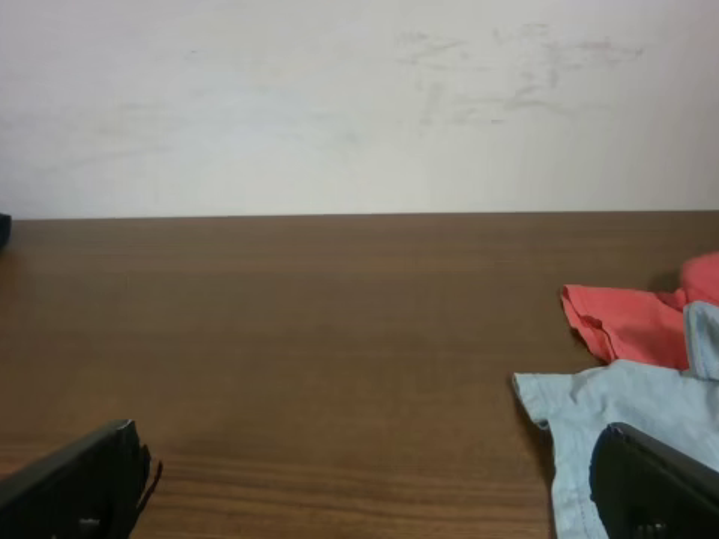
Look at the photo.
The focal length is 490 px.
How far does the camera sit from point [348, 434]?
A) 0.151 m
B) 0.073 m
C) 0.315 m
C
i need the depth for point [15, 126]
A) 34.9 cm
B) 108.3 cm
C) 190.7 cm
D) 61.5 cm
D
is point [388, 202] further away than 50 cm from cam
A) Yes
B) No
A
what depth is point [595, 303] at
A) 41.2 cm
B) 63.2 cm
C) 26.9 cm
A
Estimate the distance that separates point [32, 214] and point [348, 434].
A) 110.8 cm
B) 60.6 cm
B
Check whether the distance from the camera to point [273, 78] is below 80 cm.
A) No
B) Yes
B
